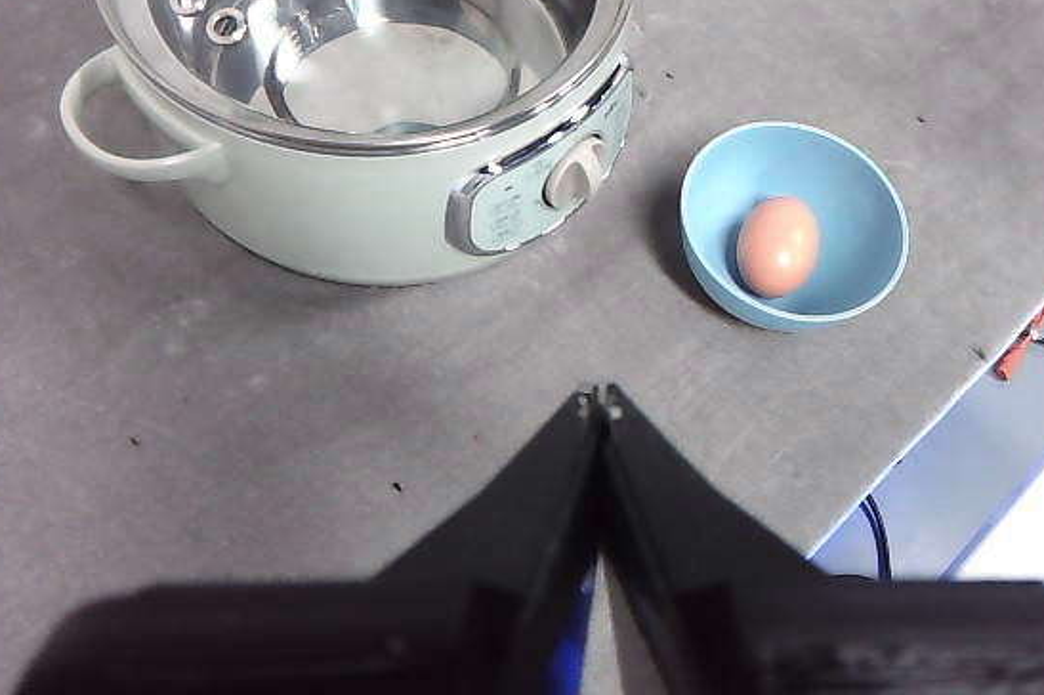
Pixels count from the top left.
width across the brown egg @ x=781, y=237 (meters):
0.042
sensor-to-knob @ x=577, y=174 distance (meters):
0.394
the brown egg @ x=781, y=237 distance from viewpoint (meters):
0.453
